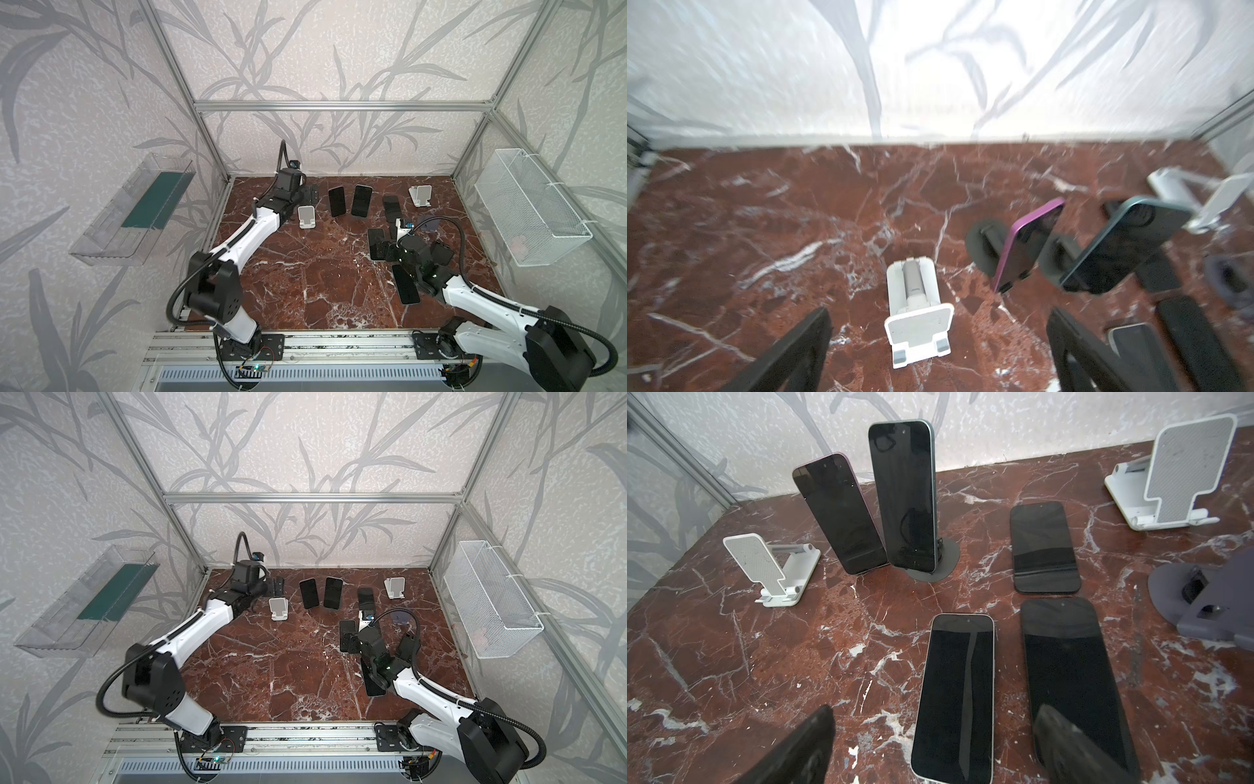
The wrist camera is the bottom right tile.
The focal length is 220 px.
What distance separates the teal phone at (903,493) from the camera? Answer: Around 237 mm.
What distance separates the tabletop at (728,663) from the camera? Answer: Around 313 mm.
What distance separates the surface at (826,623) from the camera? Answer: Around 310 mm.
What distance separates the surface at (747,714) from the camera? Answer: Around 264 mm.
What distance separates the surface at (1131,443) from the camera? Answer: Around 372 mm.
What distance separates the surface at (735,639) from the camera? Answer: Around 335 mm.
